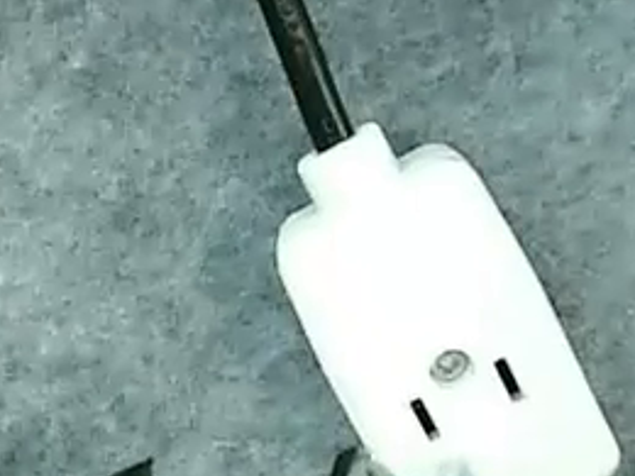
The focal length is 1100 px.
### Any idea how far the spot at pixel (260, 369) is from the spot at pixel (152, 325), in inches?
About 0.7in.

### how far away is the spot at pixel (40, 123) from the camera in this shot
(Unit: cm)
About 15.3cm.

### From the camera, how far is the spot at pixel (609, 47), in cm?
About 15.2cm.

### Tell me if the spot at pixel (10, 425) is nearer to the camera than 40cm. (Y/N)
Y.

